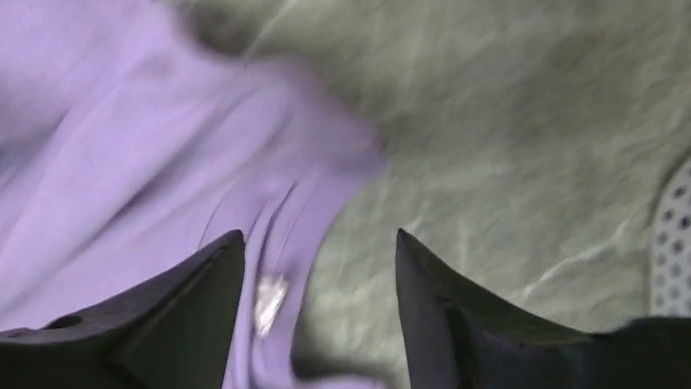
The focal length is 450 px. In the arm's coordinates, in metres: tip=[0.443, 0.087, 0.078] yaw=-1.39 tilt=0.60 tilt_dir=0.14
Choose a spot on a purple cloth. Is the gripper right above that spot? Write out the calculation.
Purple cloth: at (120, 143)
Spot straight below the gripper: (320, 189)
Error right in the picture ≈ -0.084 m
Error up in the picture ≈ 0.025 m
Picture right, in the arm's axes = (cos(yaw), sin(yaw)) = (cos(-1.39), sin(-1.39)) = (0.180, -0.984)
Picture up, in the arm's axes = (-sin(yaw), cos(yaw)) = (0.984, 0.180)
Move = error right · picture right + error up · picture up = -0.084 · (0.180, -0.984) + 0.025 · (0.984, 0.180) = (0.009, 0.087) m
Goal = tip + move = (0.443, 0.087) + (0.009, 0.087) = (0.452, 0.174) m
Length of the move = √(0.009² + 0.087²) = 0.087 m
Lined up (within 0.02 m)? 0.087 ≥ 0.02, so no
